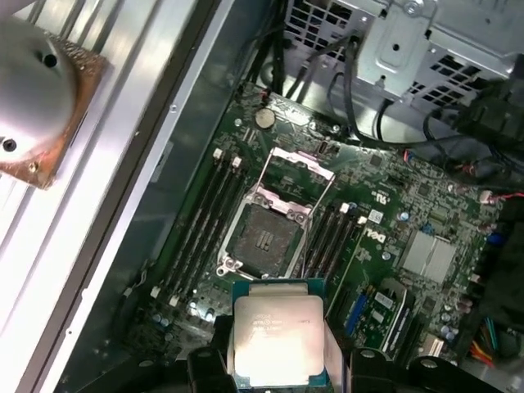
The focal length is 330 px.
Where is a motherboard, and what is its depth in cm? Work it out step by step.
Pixel: (288, 201)
Endpoints: (180, 212), (458, 332)
Size in the image = sqrt((458 - 180)^2 + (332 - 212)^2) = 303 px
True size ≈ 30.8 cm
Depth = focal length * true size / size in the image = 330 * 30.8 / 303 = 33.5 cm
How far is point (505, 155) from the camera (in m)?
0.286
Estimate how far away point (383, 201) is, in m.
0.335
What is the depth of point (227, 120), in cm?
33.5
